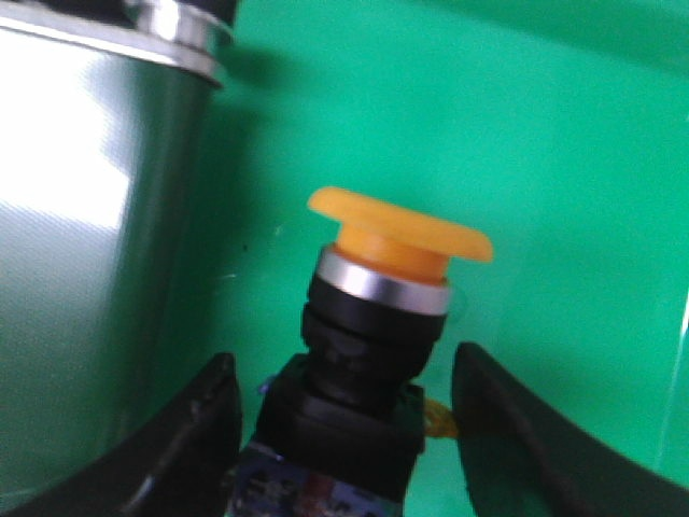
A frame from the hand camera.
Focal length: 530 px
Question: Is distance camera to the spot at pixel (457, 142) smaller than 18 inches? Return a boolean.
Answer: True

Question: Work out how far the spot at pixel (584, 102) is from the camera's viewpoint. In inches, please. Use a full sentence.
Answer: In this image, the depth of the spot at pixel (584, 102) is roughly 8.8 inches.

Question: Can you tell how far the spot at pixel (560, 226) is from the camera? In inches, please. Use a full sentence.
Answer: The spot at pixel (560, 226) lies at roughly 8.7 inches from the camera.

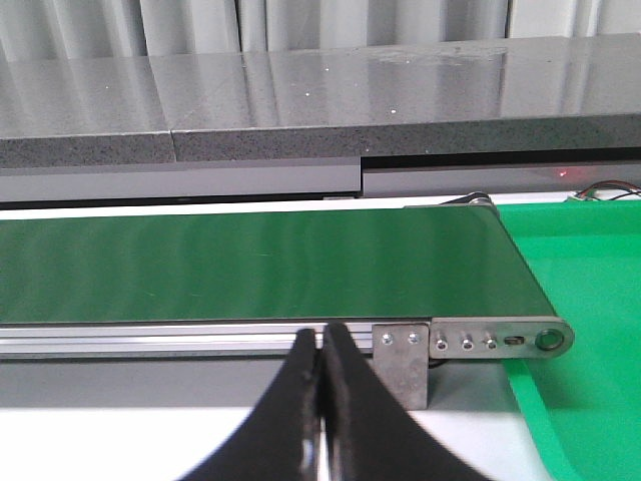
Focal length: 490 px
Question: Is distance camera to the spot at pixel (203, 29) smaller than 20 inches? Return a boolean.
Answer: False

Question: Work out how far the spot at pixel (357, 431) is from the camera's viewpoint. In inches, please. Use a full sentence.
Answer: In this image, the depth of the spot at pixel (357, 431) is roughly 2.8 inches.

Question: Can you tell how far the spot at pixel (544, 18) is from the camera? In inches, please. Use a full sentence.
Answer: The spot at pixel (544, 18) lies at roughly 42.4 inches from the camera.

